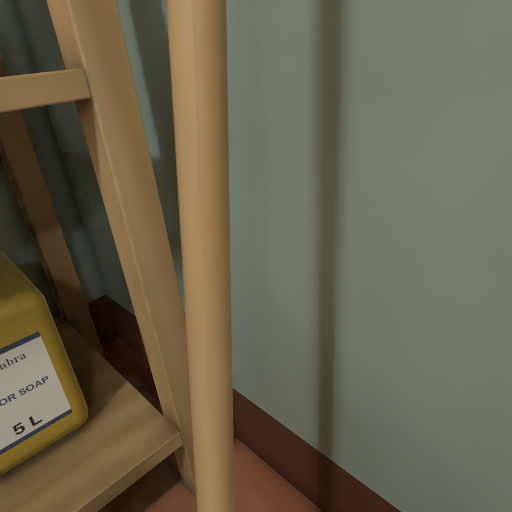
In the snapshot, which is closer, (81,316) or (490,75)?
(490,75)

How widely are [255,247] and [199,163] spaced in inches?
9.69

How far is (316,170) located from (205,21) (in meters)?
0.180

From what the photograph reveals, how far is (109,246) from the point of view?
708 mm

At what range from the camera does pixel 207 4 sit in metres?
0.144

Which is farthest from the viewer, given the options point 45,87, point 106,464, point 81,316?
point 81,316

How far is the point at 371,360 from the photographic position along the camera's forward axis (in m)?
0.348

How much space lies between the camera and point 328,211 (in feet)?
1.047

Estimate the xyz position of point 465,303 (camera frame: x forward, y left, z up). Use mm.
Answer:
(265, -134, -30)

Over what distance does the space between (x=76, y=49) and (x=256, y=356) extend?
0.352 meters

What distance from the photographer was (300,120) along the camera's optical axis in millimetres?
305

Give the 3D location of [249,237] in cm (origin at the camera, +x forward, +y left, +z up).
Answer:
(40.6, 0.6, 1.8)

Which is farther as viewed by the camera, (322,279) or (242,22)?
(322,279)

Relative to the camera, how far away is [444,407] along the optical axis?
31.0 cm

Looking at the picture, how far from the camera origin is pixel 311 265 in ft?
1.170

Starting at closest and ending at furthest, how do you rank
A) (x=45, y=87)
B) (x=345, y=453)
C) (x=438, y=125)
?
(x=438, y=125)
(x=45, y=87)
(x=345, y=453)

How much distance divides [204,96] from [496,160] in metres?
0.162

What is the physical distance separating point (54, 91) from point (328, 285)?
261mm

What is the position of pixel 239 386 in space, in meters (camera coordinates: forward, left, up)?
(0.549, 0.022, -0.173)

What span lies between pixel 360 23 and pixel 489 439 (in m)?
0.290

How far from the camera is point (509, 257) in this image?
234 millimetres

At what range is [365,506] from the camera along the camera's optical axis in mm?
439

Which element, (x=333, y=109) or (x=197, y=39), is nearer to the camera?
(x=197, y=39)
